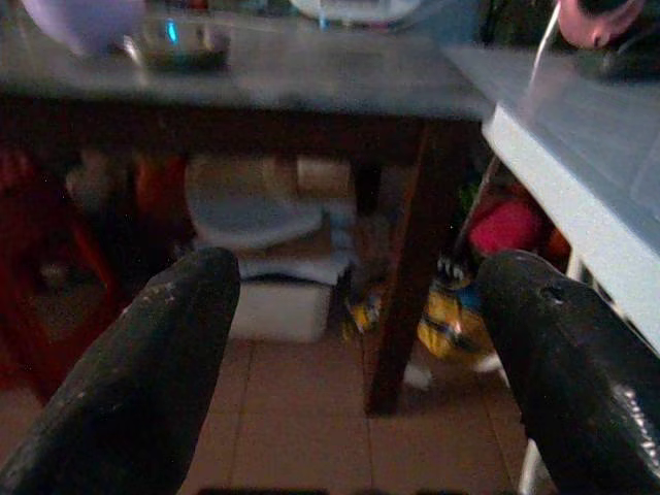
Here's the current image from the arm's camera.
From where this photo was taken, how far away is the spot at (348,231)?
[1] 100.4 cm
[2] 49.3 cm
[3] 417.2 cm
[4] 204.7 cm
[1] 100.4 cm
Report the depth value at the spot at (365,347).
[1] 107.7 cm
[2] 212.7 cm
[1] 107.7 cm
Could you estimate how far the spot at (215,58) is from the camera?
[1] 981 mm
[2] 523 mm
[2] 523 mm
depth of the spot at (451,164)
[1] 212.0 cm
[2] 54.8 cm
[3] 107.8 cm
[2] 54.8 cm
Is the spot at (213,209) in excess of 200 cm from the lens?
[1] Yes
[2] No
[2] No
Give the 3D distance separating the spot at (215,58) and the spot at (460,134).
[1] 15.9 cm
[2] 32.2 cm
[2] 32.2 cm
